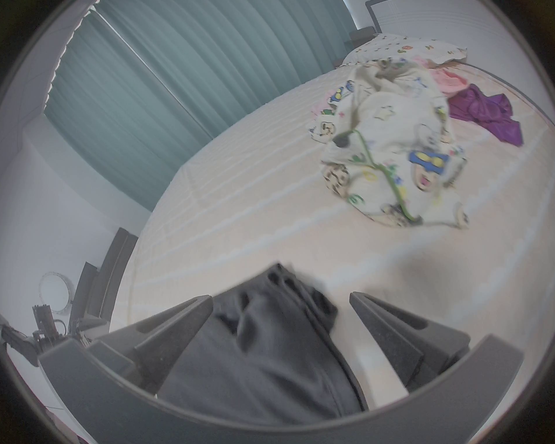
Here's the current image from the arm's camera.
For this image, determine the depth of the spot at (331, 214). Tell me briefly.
Estimated at 17.9 cm.
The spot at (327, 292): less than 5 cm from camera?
nope
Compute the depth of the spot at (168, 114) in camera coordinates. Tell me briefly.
Maybe 105.2 cm.
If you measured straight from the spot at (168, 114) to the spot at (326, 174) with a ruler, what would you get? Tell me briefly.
I get 171.2 cm.
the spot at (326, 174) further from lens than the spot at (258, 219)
nope
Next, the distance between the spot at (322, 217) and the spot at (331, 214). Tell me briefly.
About 1.2 cm apart.
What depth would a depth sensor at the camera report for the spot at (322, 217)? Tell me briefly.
It's roughly 18.3 cm from the lens.
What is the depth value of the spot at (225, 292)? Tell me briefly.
It's about 19.1 cm away.
